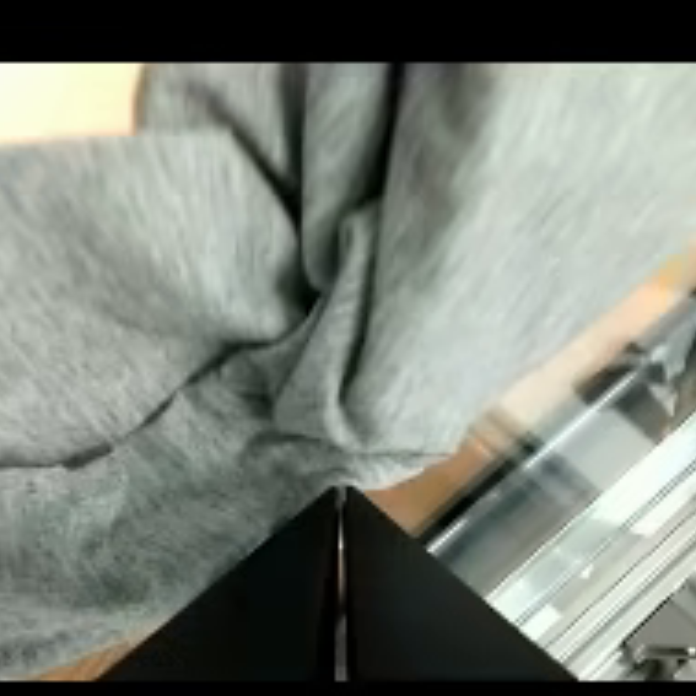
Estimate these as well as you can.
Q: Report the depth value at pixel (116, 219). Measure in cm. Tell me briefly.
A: The depth is 13.0 centimeters.
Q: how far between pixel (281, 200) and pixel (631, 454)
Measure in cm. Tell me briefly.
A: Roughly 23.9 centimeters in a straight line.
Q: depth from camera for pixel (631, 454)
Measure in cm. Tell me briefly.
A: I'd estimate 34.0 centimeters.
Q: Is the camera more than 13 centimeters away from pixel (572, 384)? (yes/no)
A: Yes
